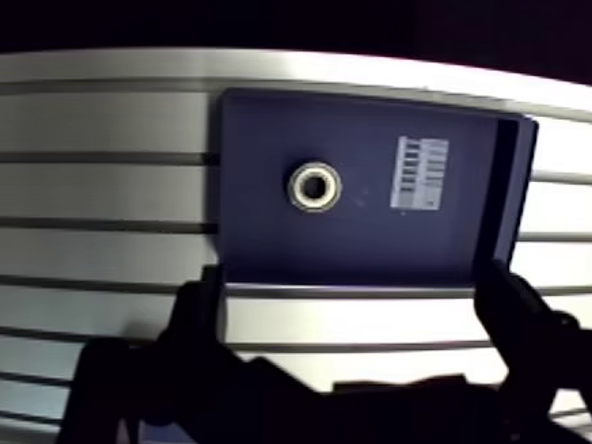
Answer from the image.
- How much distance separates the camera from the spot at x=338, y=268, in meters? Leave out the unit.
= 0.373
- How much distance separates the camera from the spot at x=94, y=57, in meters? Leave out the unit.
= 0.310
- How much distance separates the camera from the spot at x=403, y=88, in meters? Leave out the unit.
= 0.335
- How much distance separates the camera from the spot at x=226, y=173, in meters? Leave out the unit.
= 0.335
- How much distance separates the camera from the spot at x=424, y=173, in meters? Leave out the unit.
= 0.351
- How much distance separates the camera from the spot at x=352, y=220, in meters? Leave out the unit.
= 0.360
